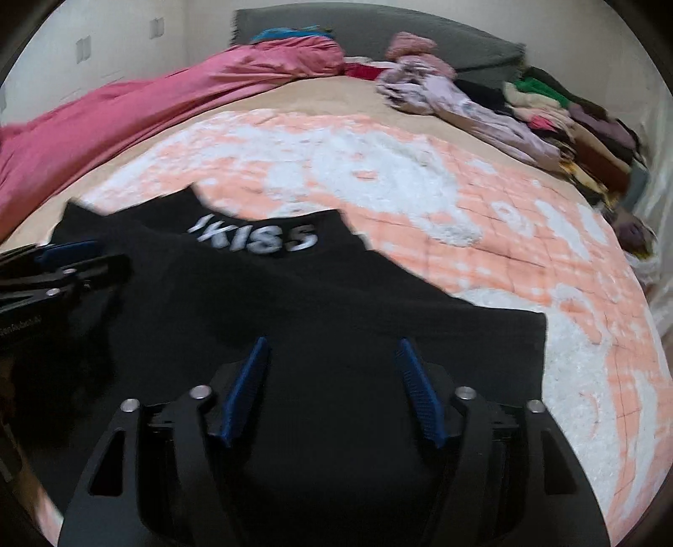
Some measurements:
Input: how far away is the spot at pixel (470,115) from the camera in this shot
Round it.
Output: About 21 inches
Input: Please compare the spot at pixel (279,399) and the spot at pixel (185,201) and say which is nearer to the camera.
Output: The spot at pixel (279,399)
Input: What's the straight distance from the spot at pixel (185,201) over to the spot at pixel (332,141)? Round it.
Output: About 9 inches
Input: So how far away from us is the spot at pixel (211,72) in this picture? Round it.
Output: About 20 inches
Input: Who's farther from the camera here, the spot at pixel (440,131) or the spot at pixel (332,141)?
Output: The spot at pixel (440,131)
